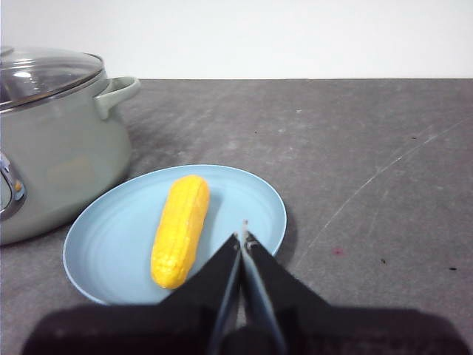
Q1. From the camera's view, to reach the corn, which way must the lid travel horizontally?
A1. right

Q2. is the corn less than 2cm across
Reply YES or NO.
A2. NO

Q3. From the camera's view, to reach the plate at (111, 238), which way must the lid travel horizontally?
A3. right

